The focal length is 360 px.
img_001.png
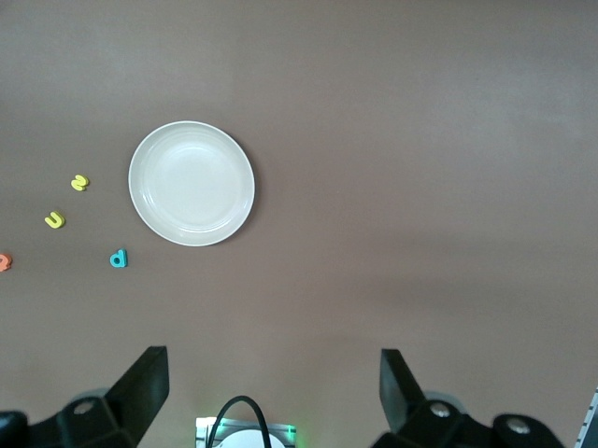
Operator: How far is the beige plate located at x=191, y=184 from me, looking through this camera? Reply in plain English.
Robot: In camera coordinates, the beige plate located at x=191, y=184 has a depth of 23 inches.
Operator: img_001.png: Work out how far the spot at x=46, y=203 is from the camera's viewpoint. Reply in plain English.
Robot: The spot at x=46, y=203 has a depth from the camera of 24 inches.
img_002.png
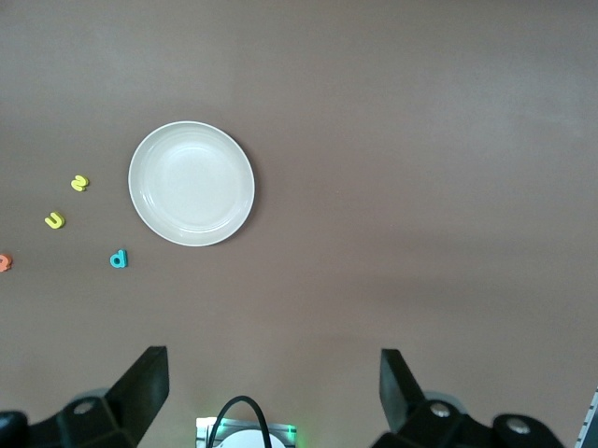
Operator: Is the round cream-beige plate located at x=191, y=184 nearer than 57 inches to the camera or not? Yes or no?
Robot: yes
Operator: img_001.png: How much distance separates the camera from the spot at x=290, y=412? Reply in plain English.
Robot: The camera sees the spot at x=290, y=412 at a depth of 28 inches.
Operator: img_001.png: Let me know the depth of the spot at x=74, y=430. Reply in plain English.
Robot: From where the picture was taken, the spot at x=74, y=430 is about 4 inches away.
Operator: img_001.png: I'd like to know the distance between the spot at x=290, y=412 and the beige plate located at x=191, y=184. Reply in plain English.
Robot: The spot at x=290, y=412 and the beige plate located at x=191, y=184 sit about 19 inches from each other.
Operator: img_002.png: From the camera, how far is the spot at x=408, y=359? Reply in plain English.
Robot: The spot at x=408, y=359 appears at a camera distance of 27 inches.
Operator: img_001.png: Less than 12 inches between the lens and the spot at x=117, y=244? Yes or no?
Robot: no
